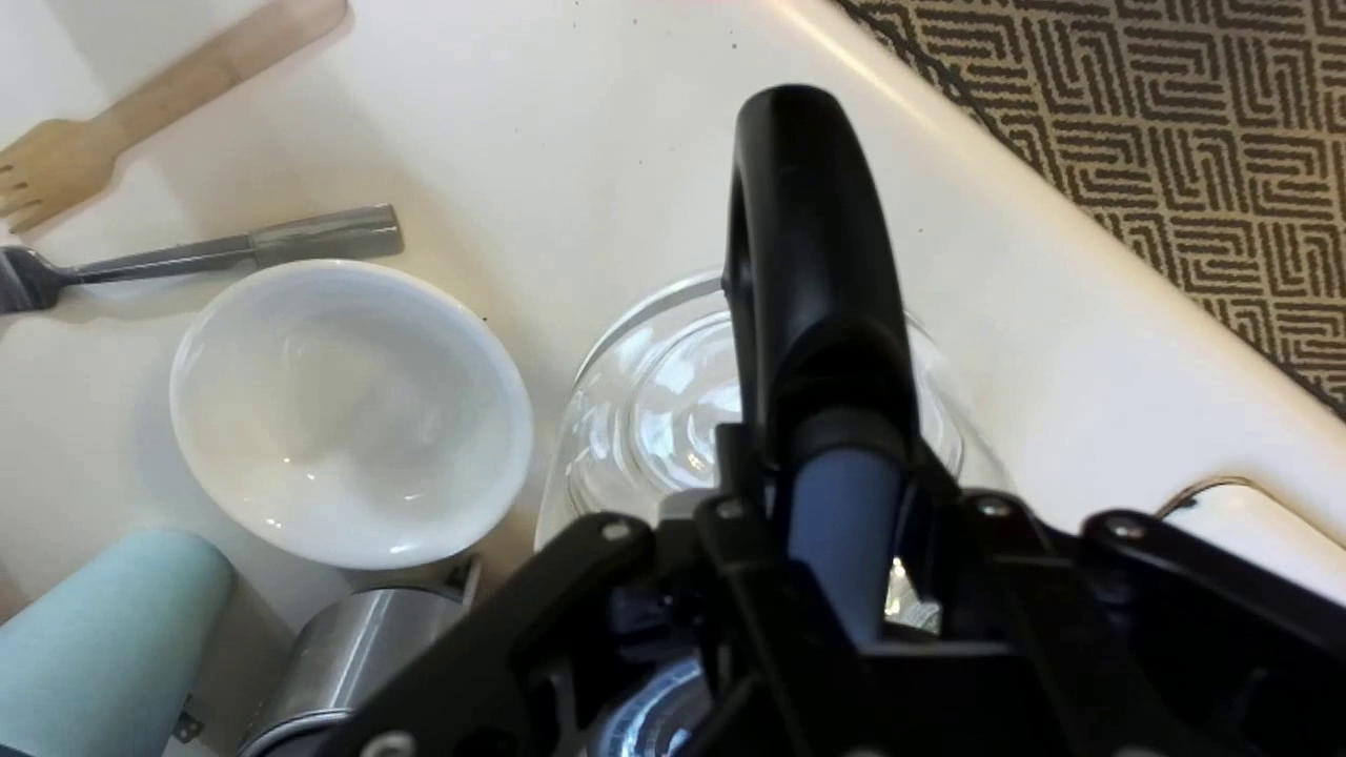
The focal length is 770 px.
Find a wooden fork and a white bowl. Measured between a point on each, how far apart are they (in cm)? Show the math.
Wooden fork: pixel (158, 104), depth: about 28.0 cm
White bowl: pixel (351, 421), depth: about 33.8 cm
Difference across the image: about 12.6 cm
Depth difference = 33.8 - 28.0 = 5.8 cm
Straight-line distance = sqrt(difference across the image^2 + depth difference^2) = sqrt(12.6^2 + 5.8^2) = 13.9 cm
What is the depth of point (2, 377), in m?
0.319
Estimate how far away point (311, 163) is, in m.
0.293
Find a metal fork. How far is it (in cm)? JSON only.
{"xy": [314, 237], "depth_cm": 30.2}
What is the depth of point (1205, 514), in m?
0.386
